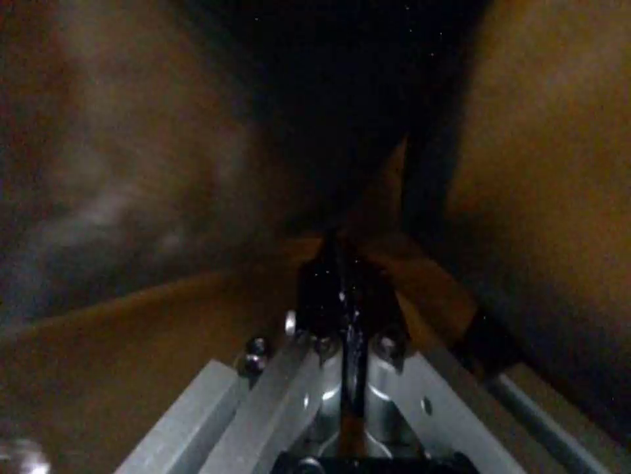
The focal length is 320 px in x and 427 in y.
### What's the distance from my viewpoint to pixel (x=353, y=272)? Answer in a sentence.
The estimated depth of pixel (x=353, y=272) from the camera is 12.2 cm.

